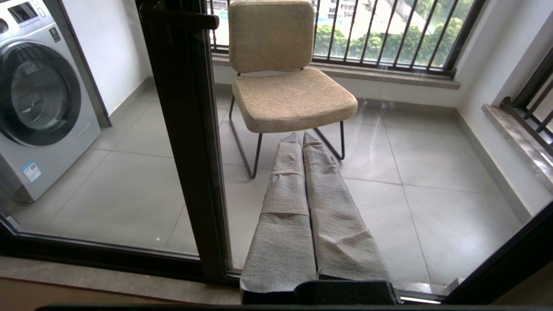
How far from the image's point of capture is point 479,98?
1943mm

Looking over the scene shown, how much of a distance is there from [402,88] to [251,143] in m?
1.232

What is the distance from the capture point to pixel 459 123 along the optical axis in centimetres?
212.6

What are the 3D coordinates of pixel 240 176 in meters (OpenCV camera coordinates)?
(-0.237, 0.069, 1.657)

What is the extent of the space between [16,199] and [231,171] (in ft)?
3.421

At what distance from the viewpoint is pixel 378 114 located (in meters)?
2.144

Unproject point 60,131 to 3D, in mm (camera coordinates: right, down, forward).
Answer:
(-1165, -181, 1454)

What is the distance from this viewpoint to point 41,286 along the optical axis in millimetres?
1120

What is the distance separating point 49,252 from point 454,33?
2686mm

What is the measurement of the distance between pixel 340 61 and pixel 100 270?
1.998 metres

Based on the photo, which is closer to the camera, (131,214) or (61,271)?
(61,271)

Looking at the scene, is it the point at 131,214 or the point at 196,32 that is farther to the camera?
the point at 131,214

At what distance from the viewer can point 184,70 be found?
496mm

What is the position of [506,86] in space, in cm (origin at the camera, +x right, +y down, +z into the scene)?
(138.6, -49.4, 173.1)

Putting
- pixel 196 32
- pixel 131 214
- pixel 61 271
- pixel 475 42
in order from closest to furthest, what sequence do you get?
pixel 196 32 < pixel 61 271 < pixel 131 214 < pixel 475 42

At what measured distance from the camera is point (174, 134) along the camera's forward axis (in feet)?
1.972

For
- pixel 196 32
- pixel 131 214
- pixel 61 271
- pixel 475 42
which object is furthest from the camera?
pixel 475 42

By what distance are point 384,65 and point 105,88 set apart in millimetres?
1978

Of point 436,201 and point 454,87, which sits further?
point 454,87

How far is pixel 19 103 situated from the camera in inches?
48.28

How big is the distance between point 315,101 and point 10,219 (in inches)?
60.66

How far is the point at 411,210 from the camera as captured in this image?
1.535 meters

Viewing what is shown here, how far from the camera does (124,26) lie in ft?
6.314
